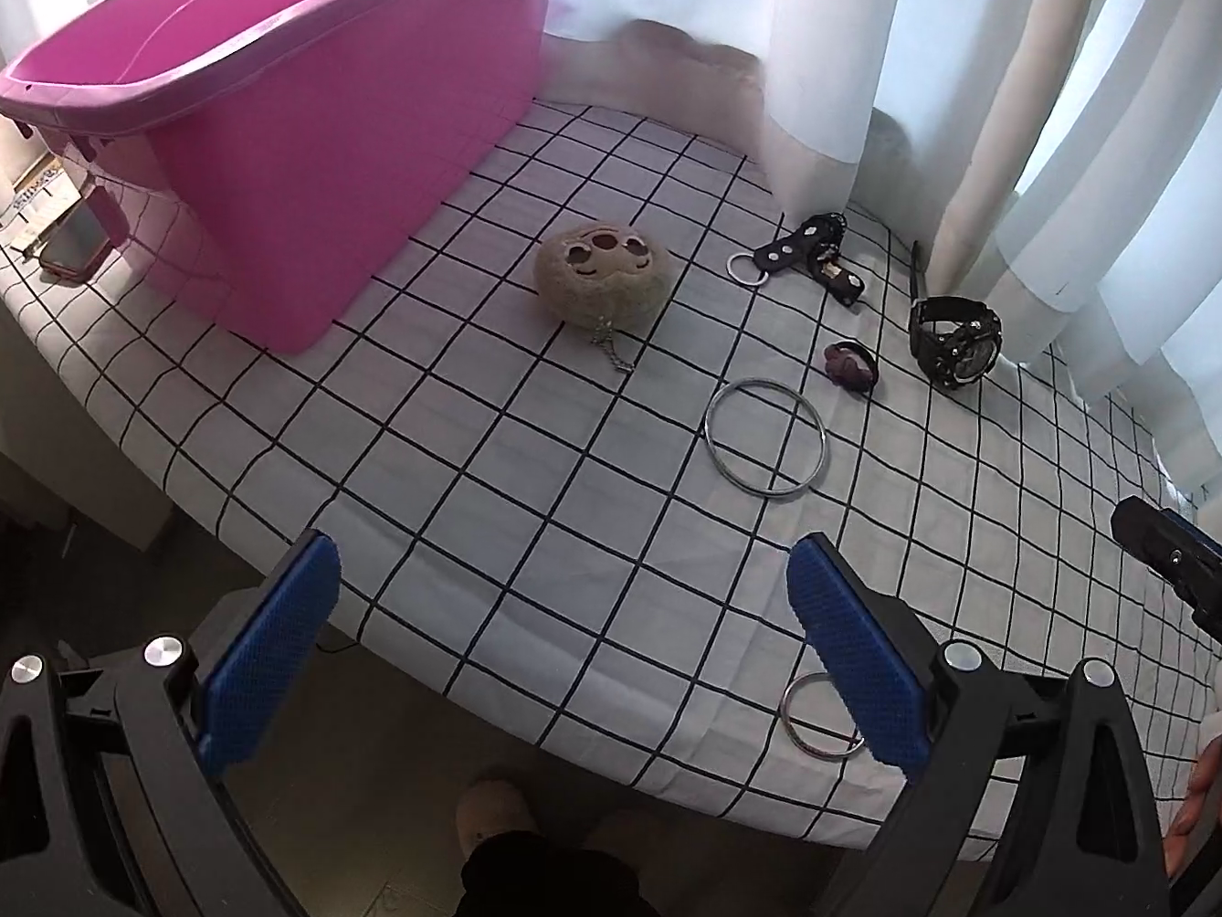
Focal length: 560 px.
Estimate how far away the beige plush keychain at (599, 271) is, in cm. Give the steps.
True span ≈ 7.1 cm
Opposite edges: (557, 233), (652, 319)
Span in pixels = √((652 - 557)² + (319 - 233)²) = 128 px
Depth = focal length · true span / span in pixels = 560 · 7.1 / 128 = 31.1 cm
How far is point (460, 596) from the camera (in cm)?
23.2
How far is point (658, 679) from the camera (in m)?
0.219
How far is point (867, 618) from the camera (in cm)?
7.7
